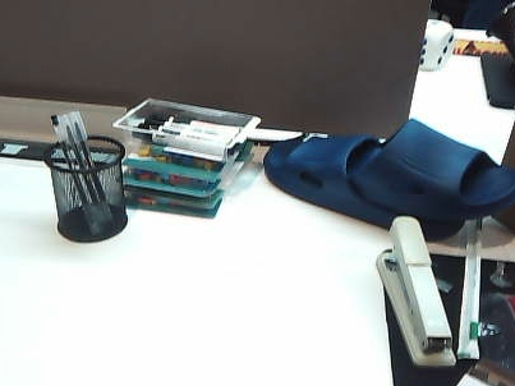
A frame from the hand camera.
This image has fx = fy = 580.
Q: Need depth of the stapler at 404,265 from the camera.
A: 56.5 centimetres
Q: Along its longest axis, how long is the stapler at 404,265?
A: 14.5 centimetres
